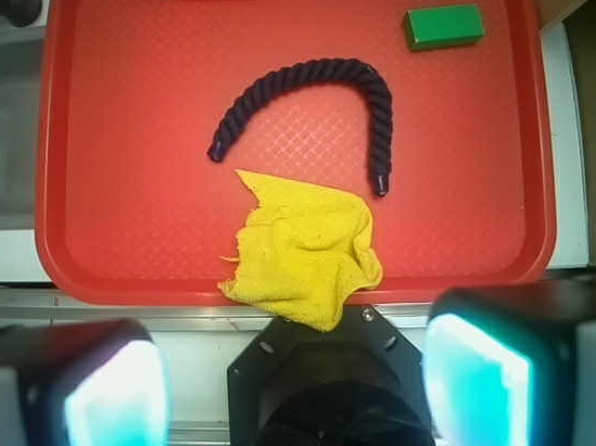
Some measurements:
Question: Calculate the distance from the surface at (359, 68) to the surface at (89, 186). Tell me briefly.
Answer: Estimated: 24.1 cm.

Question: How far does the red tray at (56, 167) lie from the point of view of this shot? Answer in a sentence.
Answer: I'd say 28.6 cm.

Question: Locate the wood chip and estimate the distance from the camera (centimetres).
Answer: I can't spot any wood chip.

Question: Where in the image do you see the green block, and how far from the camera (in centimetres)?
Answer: (444, 27), 28.6 cm

